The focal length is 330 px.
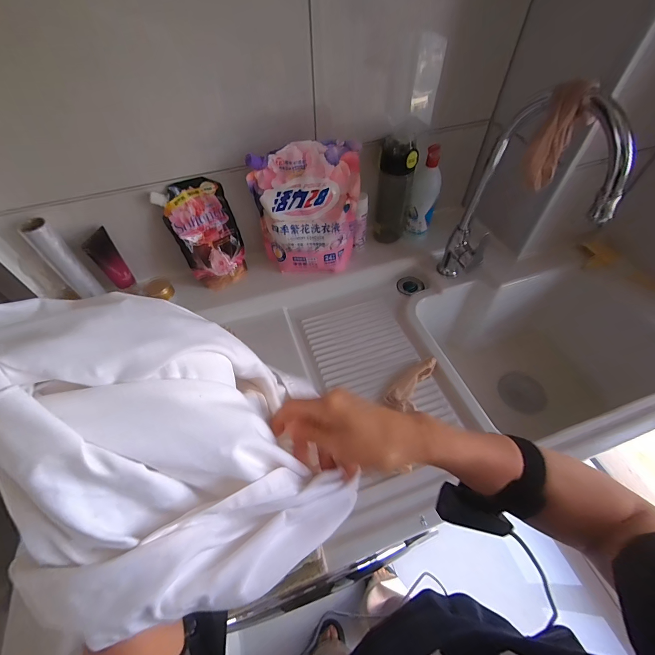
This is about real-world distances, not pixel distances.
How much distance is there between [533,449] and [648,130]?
88.5cm

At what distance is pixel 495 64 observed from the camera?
0.683m

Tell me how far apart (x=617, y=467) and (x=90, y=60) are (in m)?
2.054

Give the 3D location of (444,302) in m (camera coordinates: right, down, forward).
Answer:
(0.263, -0.057, 0.738)

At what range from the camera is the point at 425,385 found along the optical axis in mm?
609

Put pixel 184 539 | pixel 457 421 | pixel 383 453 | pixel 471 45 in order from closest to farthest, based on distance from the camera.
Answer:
pixel 184 539 < pixel 383 453 < pixel 457 421 < pixel 471 45

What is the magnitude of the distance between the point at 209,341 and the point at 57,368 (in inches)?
3.49

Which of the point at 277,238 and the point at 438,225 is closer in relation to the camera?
the point at 277,238

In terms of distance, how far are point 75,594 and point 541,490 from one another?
34.4 centimetres

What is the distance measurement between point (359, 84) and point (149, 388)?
2.917 feet

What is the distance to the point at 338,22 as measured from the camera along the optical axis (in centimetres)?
74.1

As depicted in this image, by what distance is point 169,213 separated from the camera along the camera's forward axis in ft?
2.052

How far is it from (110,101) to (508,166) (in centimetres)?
97.9

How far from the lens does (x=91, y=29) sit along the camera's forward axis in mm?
753

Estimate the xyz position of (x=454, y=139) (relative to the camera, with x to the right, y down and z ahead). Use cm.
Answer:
(33.2, -49.0, 85.5)

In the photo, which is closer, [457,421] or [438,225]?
[457,421]

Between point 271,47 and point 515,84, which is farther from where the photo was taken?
point 271,47

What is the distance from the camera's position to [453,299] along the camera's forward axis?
2.404ft

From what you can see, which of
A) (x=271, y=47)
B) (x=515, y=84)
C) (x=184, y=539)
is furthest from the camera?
(x=271, y=47)

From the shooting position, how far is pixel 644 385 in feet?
2.363

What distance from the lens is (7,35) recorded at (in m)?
0.689

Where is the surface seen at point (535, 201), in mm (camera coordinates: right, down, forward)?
(420, -255, 662)

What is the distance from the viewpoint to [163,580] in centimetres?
20.3
